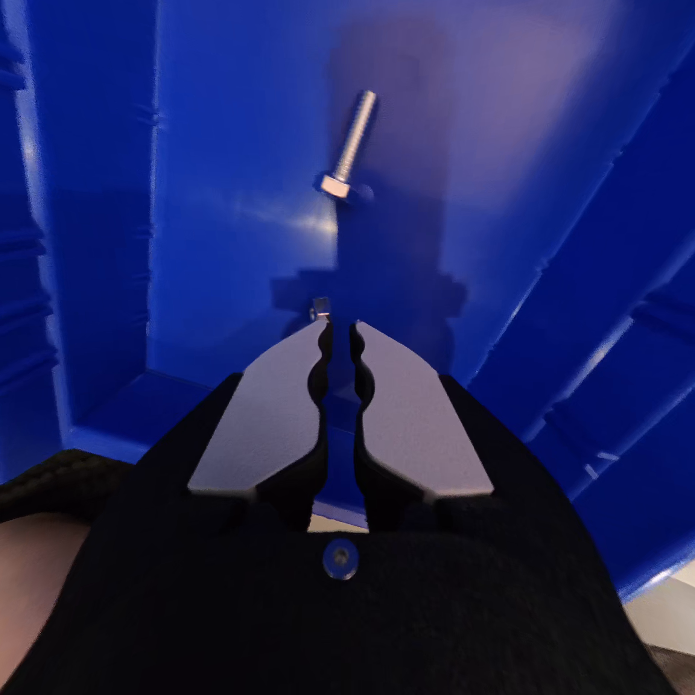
- the surface at (280,446) depth: 2.8 in
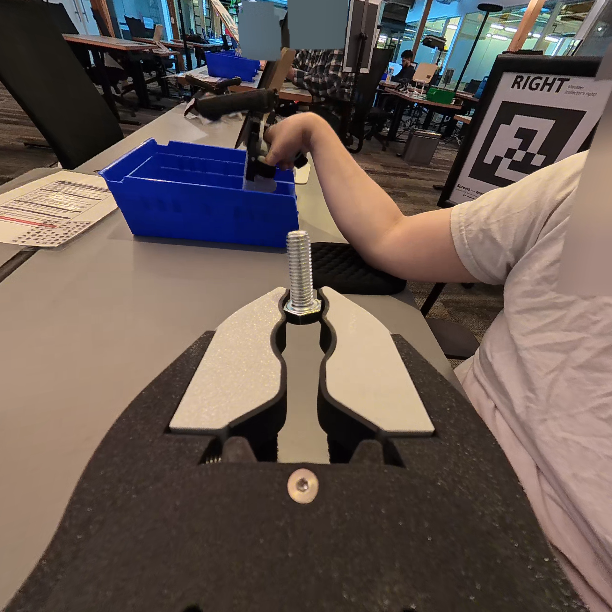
- the surface at (540,99) depth: 19.6 in
